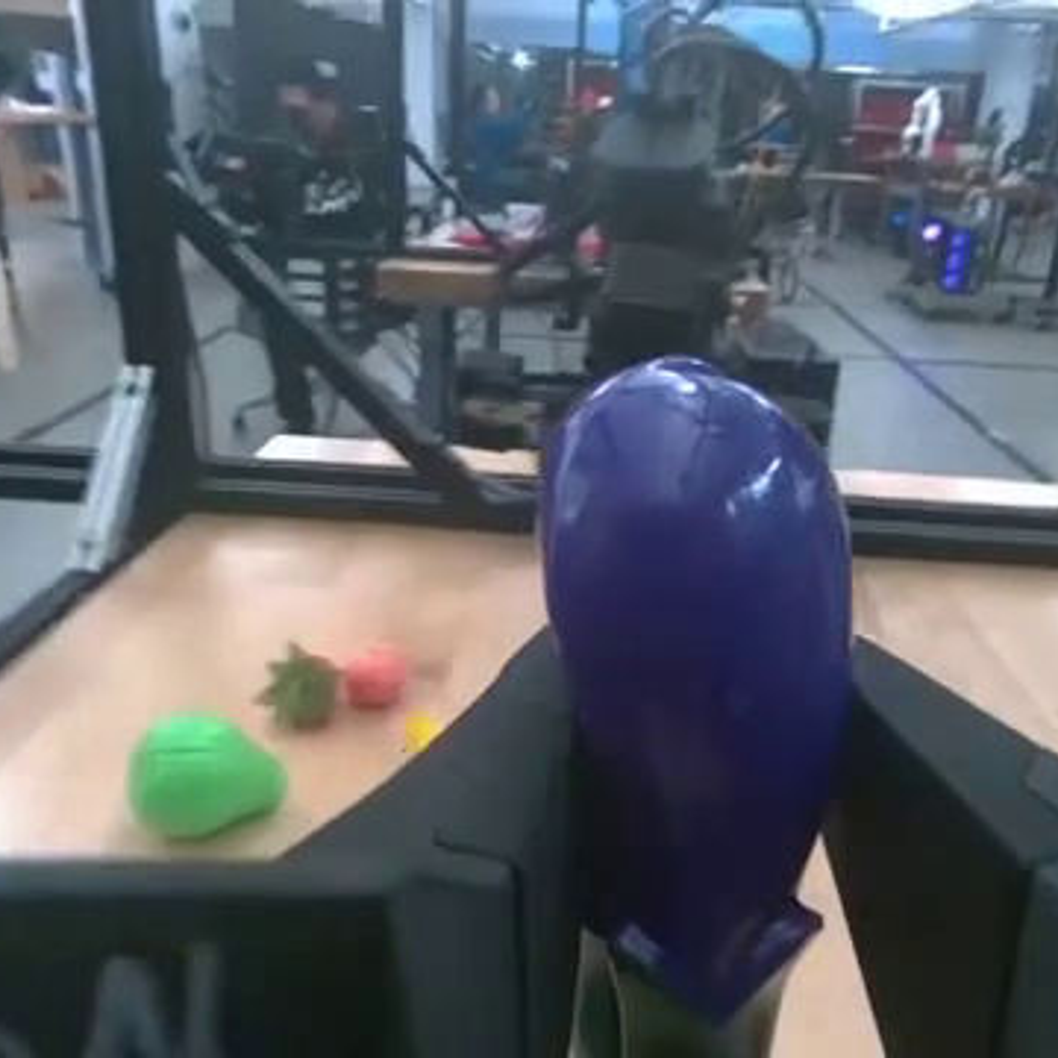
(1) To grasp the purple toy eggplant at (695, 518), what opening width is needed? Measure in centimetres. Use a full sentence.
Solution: To fit around the purple toy eggplant at (695, 518), the fingers should spread 2.5 centimetres.
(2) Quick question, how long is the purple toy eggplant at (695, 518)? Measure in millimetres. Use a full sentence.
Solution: Tip to tip, the purple toy eggplant at (695, 518) measures about 58 millimetres.
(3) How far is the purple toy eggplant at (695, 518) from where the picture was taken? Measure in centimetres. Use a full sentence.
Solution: The purple toy eggplant at (695, 518) has a depth from the camera of 7.7 centimetres.
